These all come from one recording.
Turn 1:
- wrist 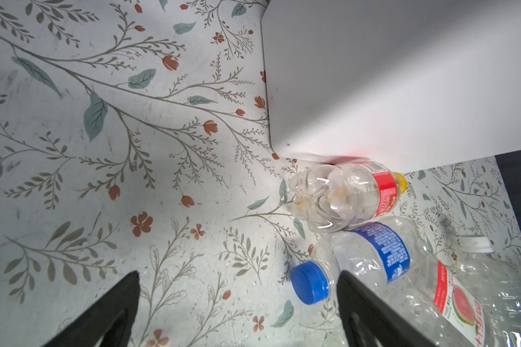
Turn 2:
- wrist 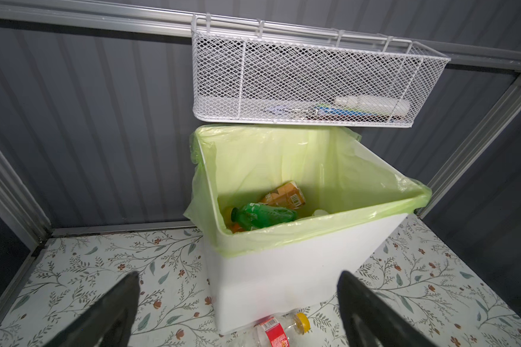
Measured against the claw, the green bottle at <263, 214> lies right.
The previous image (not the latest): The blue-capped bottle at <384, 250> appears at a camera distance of 18.8 centimeters.
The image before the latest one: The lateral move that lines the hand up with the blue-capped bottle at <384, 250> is 14.0 centimeters right.
